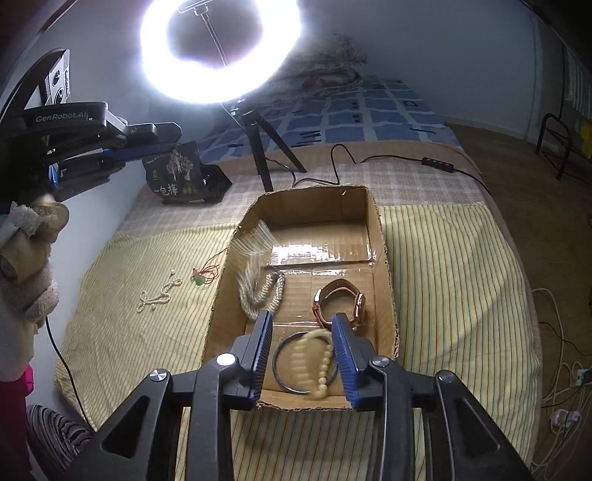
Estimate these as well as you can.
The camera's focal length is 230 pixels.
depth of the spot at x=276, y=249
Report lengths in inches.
13
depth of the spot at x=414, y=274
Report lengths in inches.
10
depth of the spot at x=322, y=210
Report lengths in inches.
13
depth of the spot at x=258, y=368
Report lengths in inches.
3
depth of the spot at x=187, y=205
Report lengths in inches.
20
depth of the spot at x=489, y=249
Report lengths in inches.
9
